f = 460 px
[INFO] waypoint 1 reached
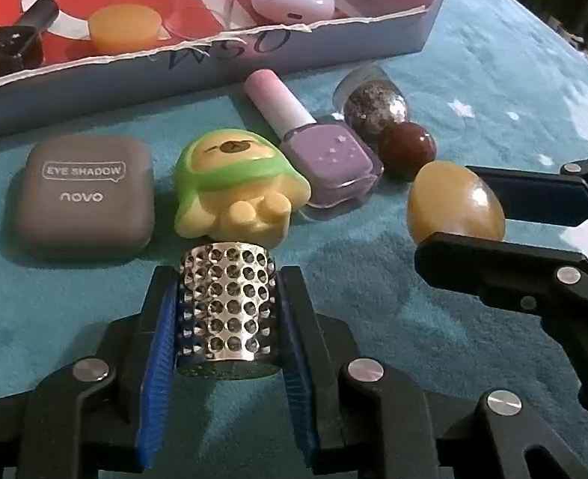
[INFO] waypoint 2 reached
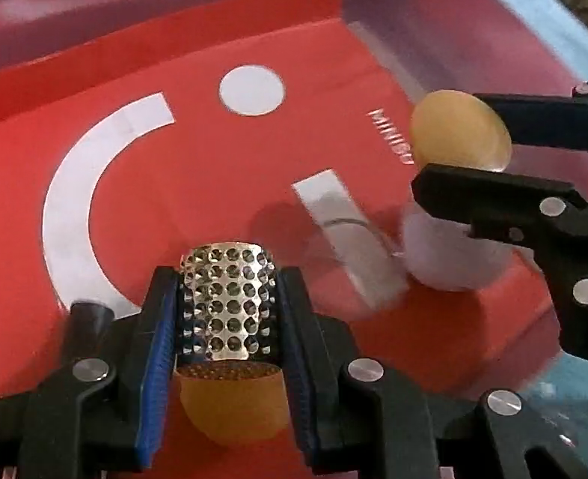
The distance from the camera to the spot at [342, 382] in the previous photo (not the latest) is 3.3 inches.
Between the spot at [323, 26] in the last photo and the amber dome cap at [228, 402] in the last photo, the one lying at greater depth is the spot at [323, 26] in the last photo.
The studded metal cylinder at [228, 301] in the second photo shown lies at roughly 4.2 inches from the camera.
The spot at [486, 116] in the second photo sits 5.6 inches from the camera.
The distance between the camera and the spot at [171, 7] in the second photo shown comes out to 7.9 inches.
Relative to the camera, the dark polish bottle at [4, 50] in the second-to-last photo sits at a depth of 6.3 inches.
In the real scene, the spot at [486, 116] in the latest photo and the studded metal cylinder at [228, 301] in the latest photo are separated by 4.0 inches, point to point.
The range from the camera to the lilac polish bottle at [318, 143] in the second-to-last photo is 7.1 inches.
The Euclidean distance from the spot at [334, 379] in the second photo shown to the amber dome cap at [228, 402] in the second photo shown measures 2.6 inches.
